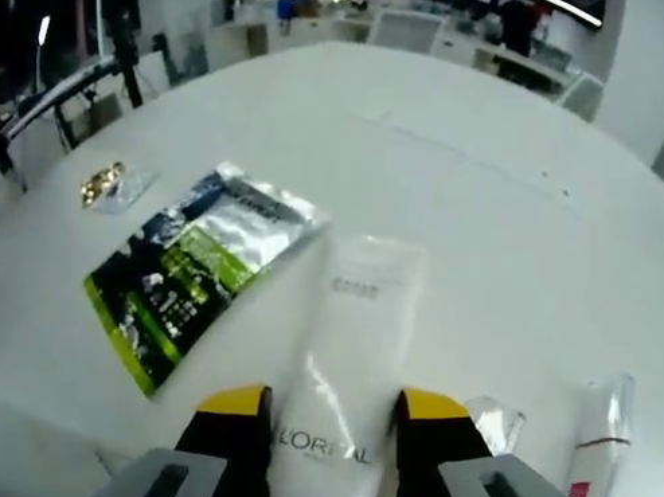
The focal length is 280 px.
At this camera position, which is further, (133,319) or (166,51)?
(166,51)

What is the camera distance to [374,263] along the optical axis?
6.08 inches

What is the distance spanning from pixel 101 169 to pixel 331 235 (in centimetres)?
33.0

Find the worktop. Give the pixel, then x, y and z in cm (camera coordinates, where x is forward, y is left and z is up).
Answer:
(534, 233), at (19.0, -16.5, 1.4)

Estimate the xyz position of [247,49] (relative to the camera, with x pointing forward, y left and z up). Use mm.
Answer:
(2649, 994, 2367)

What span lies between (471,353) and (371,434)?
0.071 meters

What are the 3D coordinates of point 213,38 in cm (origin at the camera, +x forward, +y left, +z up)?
(249.3, 142.5, 253.4)

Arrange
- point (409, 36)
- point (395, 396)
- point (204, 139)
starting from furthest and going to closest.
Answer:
point (409, 36) > point (204, 139) > point (395, 396)

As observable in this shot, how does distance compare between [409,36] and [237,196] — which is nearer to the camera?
[237,196]

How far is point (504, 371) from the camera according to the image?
0.399ft

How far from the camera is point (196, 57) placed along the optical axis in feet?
9.079

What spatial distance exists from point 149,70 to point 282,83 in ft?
5.257

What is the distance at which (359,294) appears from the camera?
140 mm

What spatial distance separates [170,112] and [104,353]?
0.405 m

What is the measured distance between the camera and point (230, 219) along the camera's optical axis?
190mm

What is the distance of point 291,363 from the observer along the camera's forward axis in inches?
5.11

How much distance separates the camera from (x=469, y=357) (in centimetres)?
12.9

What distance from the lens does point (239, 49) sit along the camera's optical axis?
8.642ft
